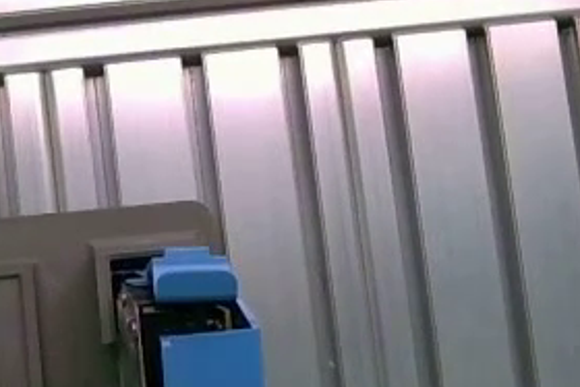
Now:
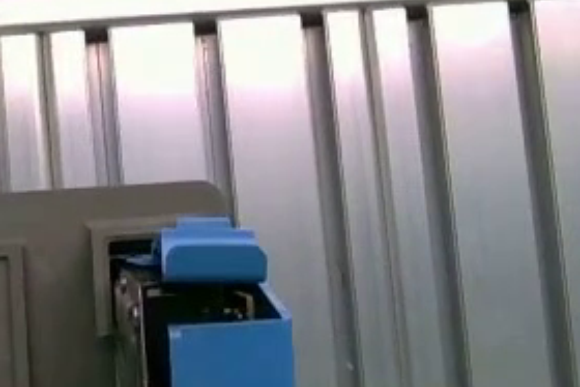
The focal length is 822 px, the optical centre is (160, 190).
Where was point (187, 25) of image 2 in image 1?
[175, 60]
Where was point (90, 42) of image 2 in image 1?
[88, 76]
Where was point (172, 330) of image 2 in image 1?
[164, 340]
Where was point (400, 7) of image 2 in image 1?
[368, 37]
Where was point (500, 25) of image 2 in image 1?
[458, 51]
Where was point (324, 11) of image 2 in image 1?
[298, 43]
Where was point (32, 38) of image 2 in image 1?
[35, 75]
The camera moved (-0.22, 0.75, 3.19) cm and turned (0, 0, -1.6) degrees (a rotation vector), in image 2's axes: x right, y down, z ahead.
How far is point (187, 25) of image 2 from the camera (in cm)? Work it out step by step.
Match in image 1: (175, 60)
Lens distortion: small
Without the rotation = (175, 60) rotated by (0, 0, 1.6) degrees = (179, 60)
Disparity in y = 60 − 25 = 35 px
Pixels from centre = 60 − 190 = -130 px
Depth = (focal length × move down − pixels from centre × move ahead) ÷ disparity = (822 × 0.75 − (-130) × 3.19) ÷ 35 = (616.5 − (-414.7)) ÷ 35 = 1031.2 ÷ 35 = 29.5 cm
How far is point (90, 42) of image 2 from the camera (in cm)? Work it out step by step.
Match in image 1: (88, 76)
Lens distortion: small
Without the rotation = (88, 76) rotated by (0, 0, 1.6) degrees = (91, 74)
Disparity in y = 74 − 42 = 32 px
Pixels from centre = 74 − 190 = -116 px
Depth = (focal length × move down − pixels from centre × move ahead) ÷ disparity = (822 × 0.75 − (-116) × 3.19) ÷ 32 = (616.5 − (-370.04)) ÷ 32 = 986.54 ÷ 32 = 30.8 cm
